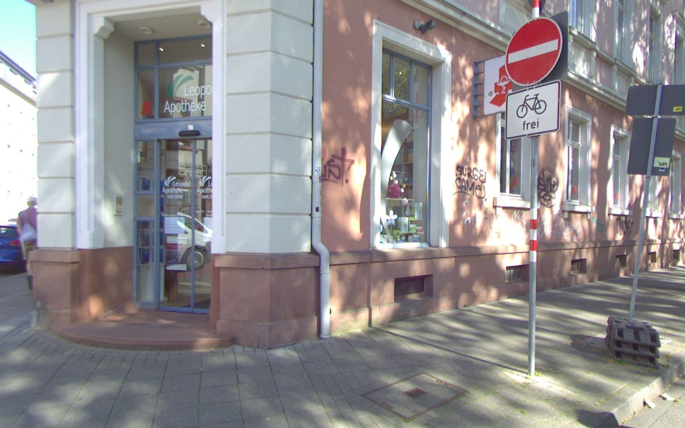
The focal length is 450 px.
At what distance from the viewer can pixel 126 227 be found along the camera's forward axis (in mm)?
5944

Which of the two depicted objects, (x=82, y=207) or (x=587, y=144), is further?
(x=587, y=144)

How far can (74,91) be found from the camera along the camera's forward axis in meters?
5.45

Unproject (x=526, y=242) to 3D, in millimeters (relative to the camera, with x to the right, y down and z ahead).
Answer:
(3306, 490, 7817)

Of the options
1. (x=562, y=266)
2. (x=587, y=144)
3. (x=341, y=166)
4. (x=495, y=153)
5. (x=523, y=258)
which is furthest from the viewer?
(x=587, y=144)

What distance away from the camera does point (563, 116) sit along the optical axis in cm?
380

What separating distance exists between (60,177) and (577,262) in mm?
9483

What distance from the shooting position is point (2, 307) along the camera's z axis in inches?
276

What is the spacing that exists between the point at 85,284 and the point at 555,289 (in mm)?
7569

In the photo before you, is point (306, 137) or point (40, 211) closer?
point (306, 137)

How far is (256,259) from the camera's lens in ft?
15.0

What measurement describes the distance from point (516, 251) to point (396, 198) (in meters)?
2.27

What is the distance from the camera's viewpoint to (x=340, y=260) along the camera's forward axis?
514 centimetres

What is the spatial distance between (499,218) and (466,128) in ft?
5.24

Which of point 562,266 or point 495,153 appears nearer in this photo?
point 495,153

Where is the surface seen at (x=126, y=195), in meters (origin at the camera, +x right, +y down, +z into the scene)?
(-2.78, -0.23, 5.96)

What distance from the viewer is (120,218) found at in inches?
231

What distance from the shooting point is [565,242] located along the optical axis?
872cm

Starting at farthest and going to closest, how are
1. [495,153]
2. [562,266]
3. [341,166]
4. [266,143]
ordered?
[562,266]
[495,153]
[341,166]
[266,143]

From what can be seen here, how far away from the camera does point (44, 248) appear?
5.48 meters

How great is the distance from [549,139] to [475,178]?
259cm

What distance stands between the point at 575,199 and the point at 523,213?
101 inches

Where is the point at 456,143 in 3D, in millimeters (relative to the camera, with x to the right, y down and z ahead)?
(1729, -1026, 6638)
